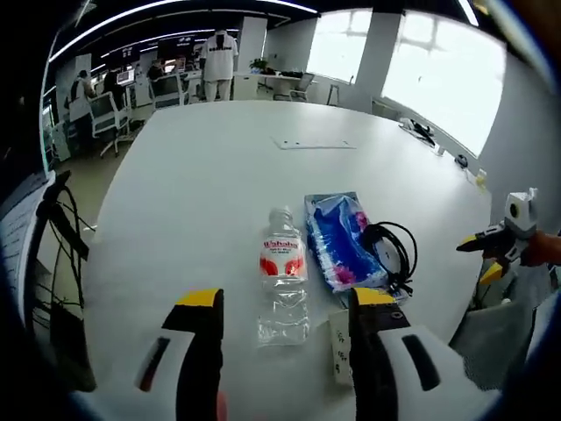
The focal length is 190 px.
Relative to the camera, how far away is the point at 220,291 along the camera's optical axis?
0.106 m

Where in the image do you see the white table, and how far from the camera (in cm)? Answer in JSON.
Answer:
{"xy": [219, 167], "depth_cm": 37.4}

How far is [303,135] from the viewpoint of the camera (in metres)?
0.569

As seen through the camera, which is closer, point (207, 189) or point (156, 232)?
point (156, 232)

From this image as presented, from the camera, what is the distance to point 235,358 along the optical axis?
0.142m

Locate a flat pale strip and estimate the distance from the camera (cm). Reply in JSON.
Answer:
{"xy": [314, 144], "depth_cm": 52.8}

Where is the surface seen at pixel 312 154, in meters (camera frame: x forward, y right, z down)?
(0.475, 0.070, -0.145)

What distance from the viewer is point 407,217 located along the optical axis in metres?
0.353

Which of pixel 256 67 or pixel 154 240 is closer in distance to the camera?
pixel 154 240

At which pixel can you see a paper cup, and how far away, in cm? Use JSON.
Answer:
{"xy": [338, 344], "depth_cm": 13.9}

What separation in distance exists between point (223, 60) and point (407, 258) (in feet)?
9.191

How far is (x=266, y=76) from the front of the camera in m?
2.654

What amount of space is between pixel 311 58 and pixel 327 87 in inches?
45.77

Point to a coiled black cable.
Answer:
[394, 254]

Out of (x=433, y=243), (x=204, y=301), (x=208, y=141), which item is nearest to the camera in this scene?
(x=204, y=301)

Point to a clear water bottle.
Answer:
[284,285]

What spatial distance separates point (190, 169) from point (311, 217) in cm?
27.4

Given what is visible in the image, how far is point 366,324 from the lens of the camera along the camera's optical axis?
64mm

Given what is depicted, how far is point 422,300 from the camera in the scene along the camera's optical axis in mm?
212

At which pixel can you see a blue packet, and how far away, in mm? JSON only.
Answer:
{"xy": [340, 241], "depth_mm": 243}

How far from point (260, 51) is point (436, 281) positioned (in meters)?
6.269

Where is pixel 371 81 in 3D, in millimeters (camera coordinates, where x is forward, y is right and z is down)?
(2280, 1411, -2121)

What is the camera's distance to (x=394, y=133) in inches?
36.75
